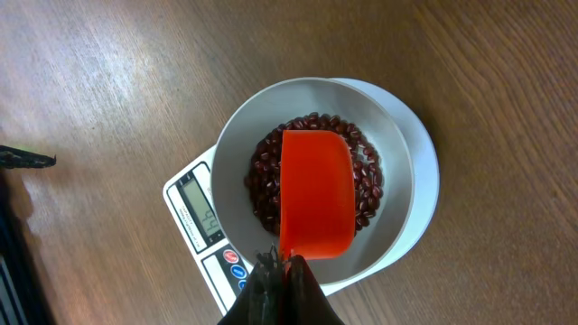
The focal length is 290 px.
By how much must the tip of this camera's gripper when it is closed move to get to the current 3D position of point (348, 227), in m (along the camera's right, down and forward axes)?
(0.023, -0.011, 0.014)

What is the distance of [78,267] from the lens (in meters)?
0.326

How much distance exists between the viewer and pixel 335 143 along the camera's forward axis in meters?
0.119

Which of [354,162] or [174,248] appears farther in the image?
[174,248]

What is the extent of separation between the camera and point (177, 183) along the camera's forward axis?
0.272 meters

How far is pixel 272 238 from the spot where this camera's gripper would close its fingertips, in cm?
11.4

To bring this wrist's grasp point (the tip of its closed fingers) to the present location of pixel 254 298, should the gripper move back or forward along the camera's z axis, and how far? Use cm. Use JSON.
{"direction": "back", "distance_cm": 3.0}

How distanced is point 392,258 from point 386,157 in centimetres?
7.3

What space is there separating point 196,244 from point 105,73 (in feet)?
0.710

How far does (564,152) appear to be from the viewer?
20.6 cm

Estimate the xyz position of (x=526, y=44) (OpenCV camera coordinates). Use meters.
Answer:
(0.177, -0.086, 0.214)

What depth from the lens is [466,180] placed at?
22.2 cm

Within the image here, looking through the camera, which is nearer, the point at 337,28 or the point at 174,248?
the point at 337,28

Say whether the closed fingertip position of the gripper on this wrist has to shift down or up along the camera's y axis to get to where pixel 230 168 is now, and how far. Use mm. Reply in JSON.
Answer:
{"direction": "up", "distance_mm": 30}

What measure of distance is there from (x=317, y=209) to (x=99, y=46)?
341 millimetres

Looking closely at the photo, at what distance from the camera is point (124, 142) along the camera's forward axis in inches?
12.28

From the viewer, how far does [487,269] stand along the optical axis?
0.217 meters

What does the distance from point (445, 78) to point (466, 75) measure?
0.015 meters

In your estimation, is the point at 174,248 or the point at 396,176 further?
the point at 174,248

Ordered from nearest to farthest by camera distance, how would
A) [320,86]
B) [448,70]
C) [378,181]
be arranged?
[320,86] < [378,181] < [448,70]

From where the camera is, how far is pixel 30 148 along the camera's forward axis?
1.147 ft

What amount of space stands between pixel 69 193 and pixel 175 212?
0.154m

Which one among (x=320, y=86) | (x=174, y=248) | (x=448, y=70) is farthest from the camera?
(x=174, y=248)

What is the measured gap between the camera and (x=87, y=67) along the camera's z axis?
12.93 inches

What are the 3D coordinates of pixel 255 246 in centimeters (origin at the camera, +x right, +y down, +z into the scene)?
(-2.0, 5.4, 18.9)

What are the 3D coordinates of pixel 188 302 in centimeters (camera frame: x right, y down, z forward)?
(-9.7, 13.9, 28.7)

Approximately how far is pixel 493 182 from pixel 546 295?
0.086 meters
